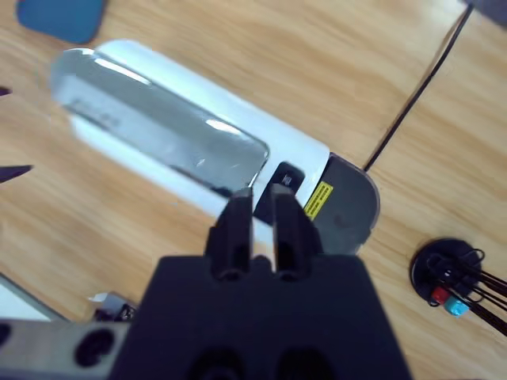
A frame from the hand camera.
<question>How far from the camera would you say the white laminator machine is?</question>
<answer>Somewhere near 16.8 centimetres.</answer>
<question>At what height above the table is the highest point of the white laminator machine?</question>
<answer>It reaches 22.5 centimetres.</answer>
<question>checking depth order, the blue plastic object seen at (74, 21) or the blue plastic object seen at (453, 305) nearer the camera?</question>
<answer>Pretty sure it's the blue plastic object seen at (453, 305).</answer>
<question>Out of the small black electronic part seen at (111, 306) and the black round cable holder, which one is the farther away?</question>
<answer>I think the small black electronic part.</answer>
